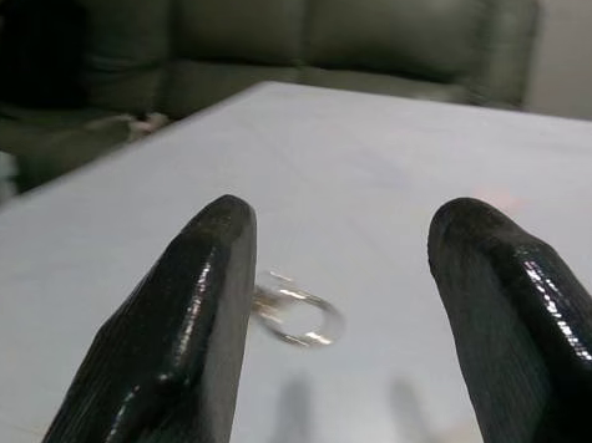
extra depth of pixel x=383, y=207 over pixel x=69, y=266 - 109 mm
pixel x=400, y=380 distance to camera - 267 mm
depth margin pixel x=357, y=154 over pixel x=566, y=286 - 531 mm
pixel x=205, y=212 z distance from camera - 89 mm
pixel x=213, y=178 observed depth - 495 mm
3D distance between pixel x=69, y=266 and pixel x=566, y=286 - 340 mm
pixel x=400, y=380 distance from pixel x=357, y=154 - 368 mm
